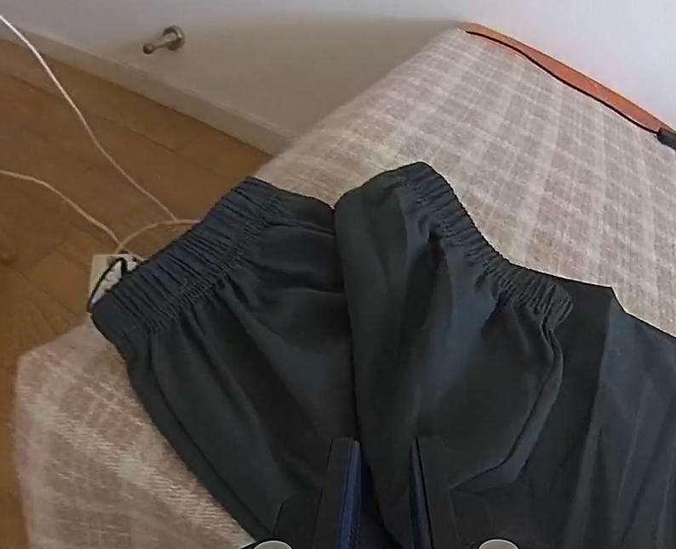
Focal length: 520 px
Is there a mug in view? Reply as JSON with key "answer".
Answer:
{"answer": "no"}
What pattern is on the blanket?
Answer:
Checked plaid
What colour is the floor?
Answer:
Brown
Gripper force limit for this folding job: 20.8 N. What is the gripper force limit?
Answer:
The gripper force limit is 20.8 N.
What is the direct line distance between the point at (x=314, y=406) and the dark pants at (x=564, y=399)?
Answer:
approximately 105 millimeters
